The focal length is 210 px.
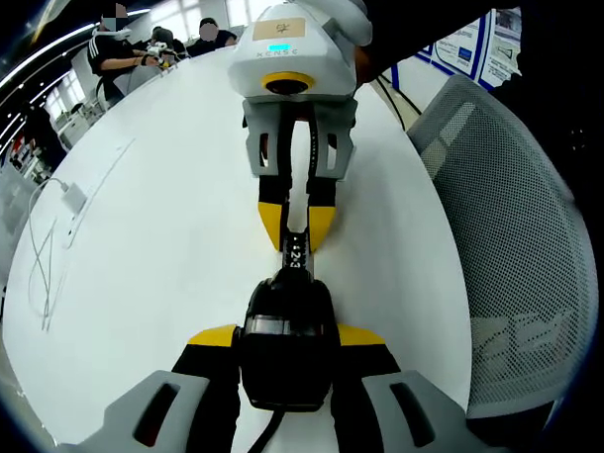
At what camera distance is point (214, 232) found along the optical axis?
0.207m

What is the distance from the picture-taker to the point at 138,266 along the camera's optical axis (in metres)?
0.181

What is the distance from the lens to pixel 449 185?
0.820 feet

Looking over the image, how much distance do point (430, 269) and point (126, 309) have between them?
12.87 inches

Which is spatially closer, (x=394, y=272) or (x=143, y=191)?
(x=394, y=272)

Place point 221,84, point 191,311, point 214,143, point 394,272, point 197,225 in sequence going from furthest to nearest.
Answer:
1. point 221,84
2. point 214,143
3. point 197,225
4. point 394,272
5. point 191,311

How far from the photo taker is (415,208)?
22.5 centimetres

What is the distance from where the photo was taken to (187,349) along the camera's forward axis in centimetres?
7.2

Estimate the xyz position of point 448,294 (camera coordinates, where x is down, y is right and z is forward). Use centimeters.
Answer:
(6.9, 15.2, 17.0)

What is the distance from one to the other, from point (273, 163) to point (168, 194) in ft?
0.582

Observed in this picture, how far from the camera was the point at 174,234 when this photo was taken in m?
0.205

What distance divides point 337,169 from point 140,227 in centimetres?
24.4

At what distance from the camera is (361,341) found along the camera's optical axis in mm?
86

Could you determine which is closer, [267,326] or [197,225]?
[267,326]

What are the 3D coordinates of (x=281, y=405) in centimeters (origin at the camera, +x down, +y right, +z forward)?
(8.3, -0.8, 7.1)

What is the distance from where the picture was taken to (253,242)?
0.202 m

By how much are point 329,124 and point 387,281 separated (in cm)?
14.6

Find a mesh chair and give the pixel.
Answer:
(501, 238)
